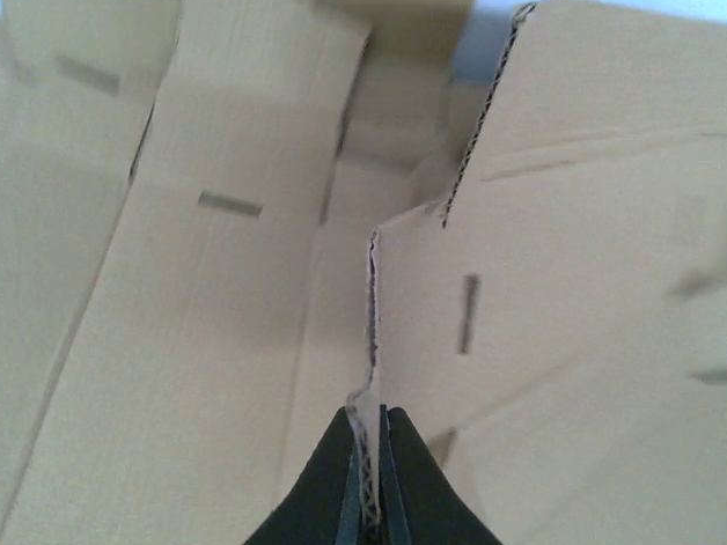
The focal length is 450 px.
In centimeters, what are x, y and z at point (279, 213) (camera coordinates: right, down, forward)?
(-4.2, -3.0, 22.6)

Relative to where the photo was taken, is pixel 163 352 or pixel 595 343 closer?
pixel 163 352

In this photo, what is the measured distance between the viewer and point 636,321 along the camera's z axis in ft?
0.86

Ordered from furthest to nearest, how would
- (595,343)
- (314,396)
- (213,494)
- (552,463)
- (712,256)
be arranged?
(712,256) > (595,343) > (552,463) > (314,396) > (213,494)

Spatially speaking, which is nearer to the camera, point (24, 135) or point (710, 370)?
point (24, 135)

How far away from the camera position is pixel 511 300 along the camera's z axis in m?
0.24

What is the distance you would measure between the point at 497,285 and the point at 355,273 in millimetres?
80

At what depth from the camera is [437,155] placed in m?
0.26

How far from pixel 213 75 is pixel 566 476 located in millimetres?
267

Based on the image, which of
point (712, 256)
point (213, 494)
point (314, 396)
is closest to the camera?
point (213, 494)

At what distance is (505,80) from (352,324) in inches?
6.65

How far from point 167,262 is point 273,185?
6.4 centimetres

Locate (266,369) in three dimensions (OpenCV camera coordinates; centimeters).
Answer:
(-4.2, 4.2, 19.6)

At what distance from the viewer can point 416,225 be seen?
24.1cm

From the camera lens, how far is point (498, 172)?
26.7 centimetres

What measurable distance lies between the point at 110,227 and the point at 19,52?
0.281ft

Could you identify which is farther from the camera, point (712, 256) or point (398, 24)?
point (712, 256)

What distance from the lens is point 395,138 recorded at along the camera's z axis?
0.827ft

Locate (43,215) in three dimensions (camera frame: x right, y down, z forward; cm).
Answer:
(-13.2, -2.3, 18.3)

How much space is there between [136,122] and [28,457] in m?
0.14

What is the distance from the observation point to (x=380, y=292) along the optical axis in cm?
22.4

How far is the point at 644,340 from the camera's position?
0.858 feet

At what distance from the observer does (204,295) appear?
201 mm
